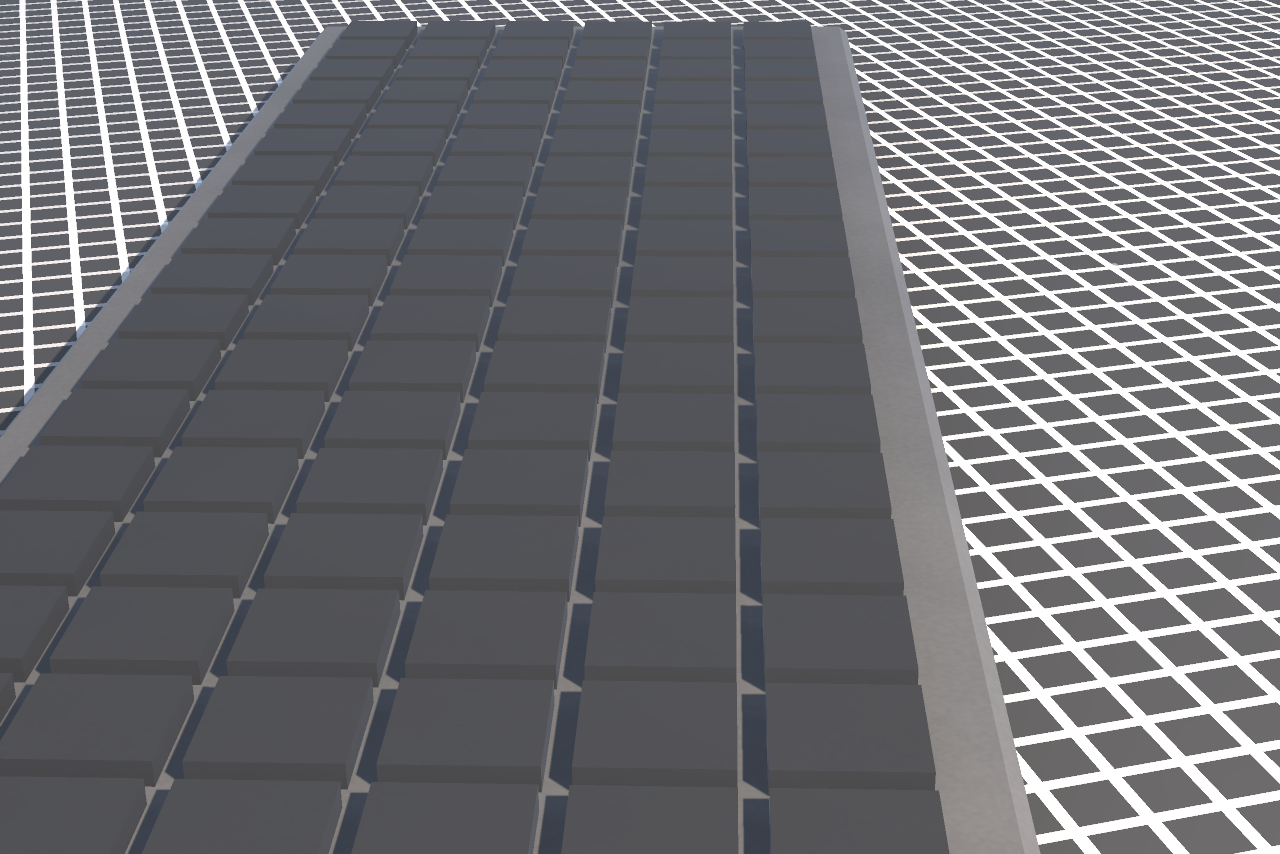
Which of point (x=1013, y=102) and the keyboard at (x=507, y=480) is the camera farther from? It would be point (x=1013, y=102).
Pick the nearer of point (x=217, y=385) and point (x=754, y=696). That would be point (x=754, y=696).
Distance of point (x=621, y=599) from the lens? Looks like 22.5 cm.
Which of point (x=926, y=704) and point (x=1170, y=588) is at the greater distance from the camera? The farther one is point (x=1170, y=588).
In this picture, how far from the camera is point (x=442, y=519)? Somewhere near 25.0 cm.
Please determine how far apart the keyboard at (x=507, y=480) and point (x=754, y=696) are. It's about 5.5 cm.
